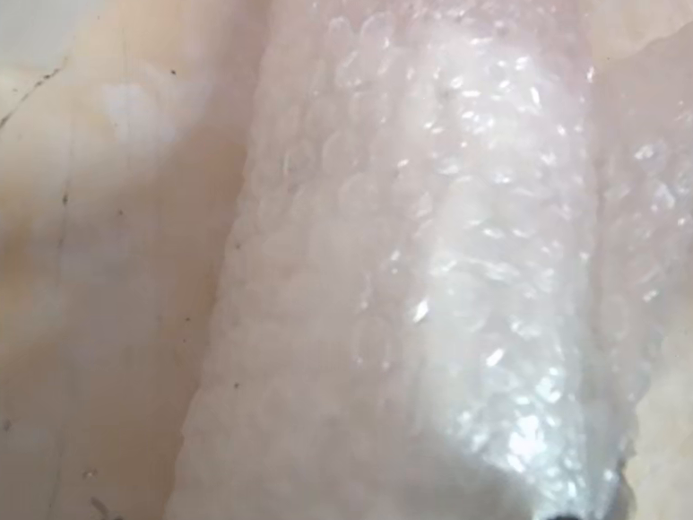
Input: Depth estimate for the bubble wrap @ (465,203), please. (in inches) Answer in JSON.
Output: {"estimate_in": 4.6}
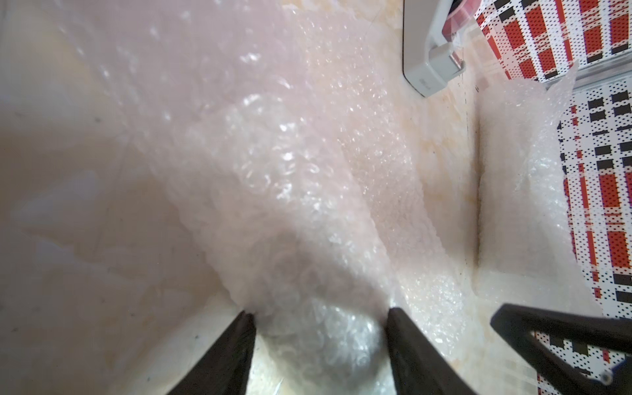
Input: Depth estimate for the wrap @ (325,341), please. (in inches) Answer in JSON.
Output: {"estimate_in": 3.2}
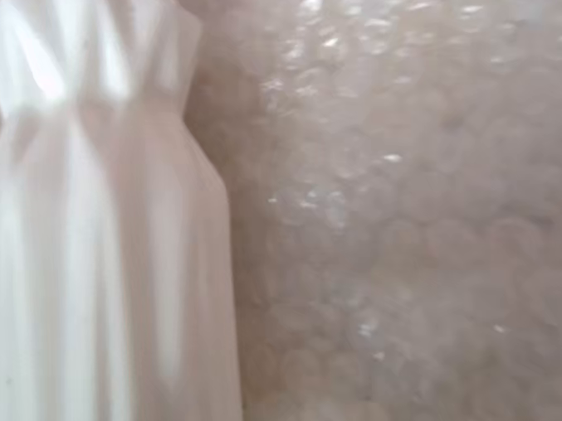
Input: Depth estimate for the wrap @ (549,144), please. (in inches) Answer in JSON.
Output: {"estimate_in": 4.8}
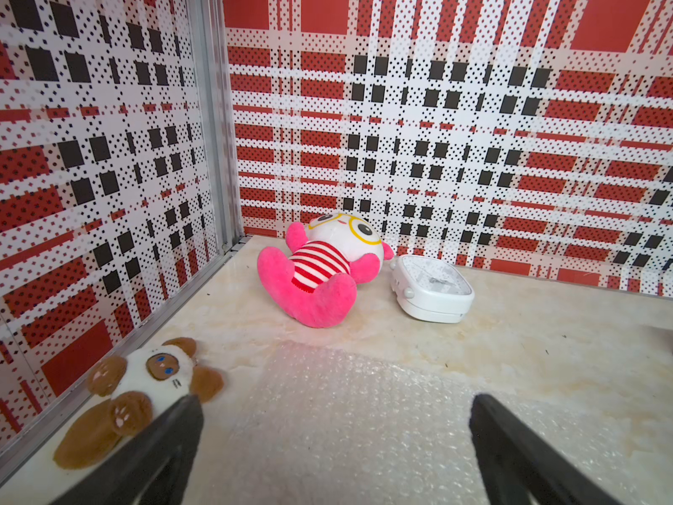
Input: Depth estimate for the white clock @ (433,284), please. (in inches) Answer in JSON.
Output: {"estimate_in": 13.7}
